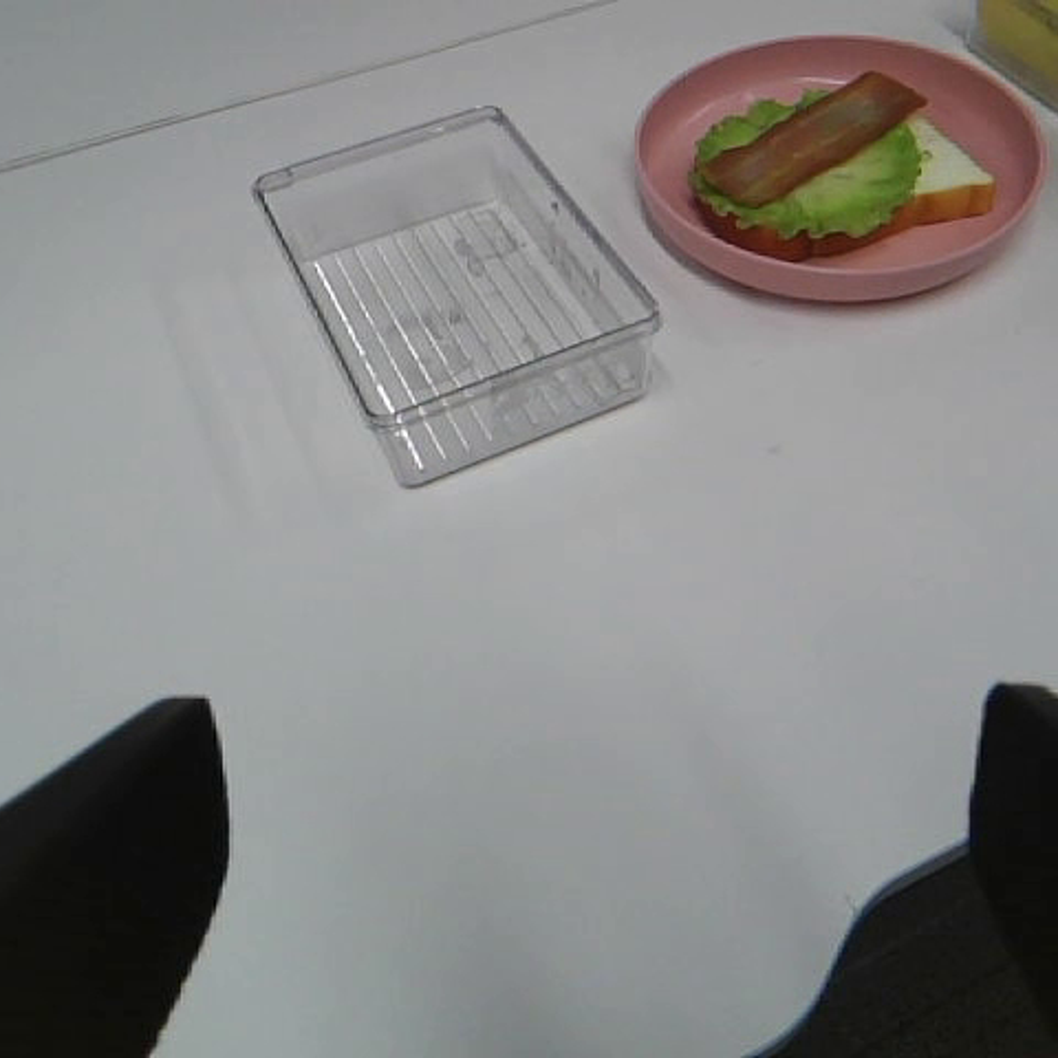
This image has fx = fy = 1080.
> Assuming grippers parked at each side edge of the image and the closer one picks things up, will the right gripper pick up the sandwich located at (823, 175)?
Yes.
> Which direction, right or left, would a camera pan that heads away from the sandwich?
Left.
